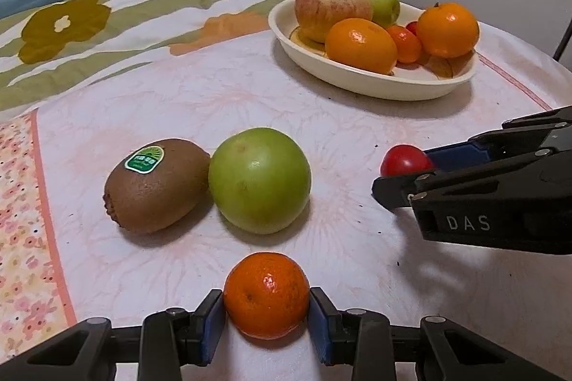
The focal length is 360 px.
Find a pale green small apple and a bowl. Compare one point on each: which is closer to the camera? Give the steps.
Pale green small apple: pixel (258, 171), depth ~ 16.7 cm
Bowl: pixel (408, 82), depth ~ 23.1 cm
Depths: 16.7 < 23.1
Closer to the camera: pale green small apple
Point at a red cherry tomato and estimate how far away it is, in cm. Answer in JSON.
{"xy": [403, 158], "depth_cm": 20.0}
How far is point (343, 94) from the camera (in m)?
0.28
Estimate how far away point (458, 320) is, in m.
0.17
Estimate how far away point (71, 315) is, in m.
0.17
